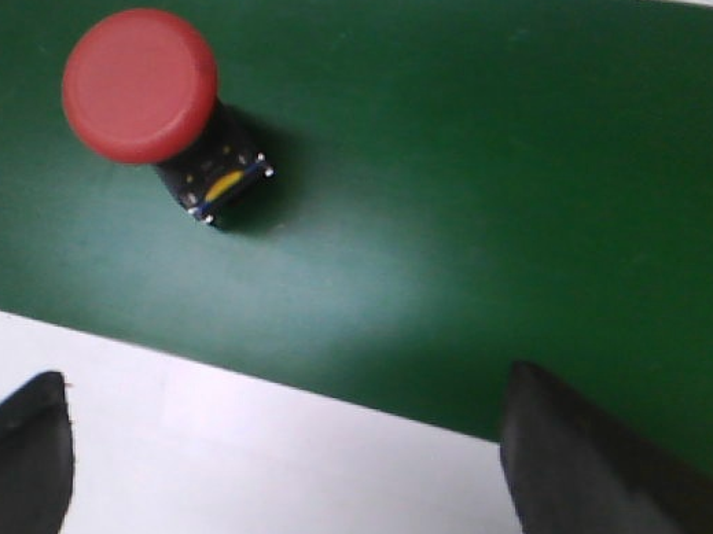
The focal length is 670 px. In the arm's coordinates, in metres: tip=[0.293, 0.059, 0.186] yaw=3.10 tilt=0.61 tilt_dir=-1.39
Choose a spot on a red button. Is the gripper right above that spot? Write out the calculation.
Red button: pixel (140, 87)
Where the gripper would land: (347, 409)
Gap right in the image: about -0.039 m
Gap up in the image: about 0.075 m
Image right, in the arm's axes = (cos(yaw), sin(yaw)) = (cos(3.10), sin(3.10)) = (-0.999, 0.042)
Image up, in the arm's axes = (-sin(yaw), cos(yaw)) = (-0.042, -0.999)
Move = gap right * image right + gap up * image up = -0.039 * (-0.999, 0.042) + 0.075 * (-0.042, -0.999) = (0.036, -0.077) m
Goal = tip + move = (0.293, 0.059) + (0.036, -0.077) = (0.329, -0.018) m
Length of the move = sqrt(0.036^2 + (-0.077)^2) = 0.085 m
Lined up (within 0.02 m)? 0.085 >= 0.02, so no
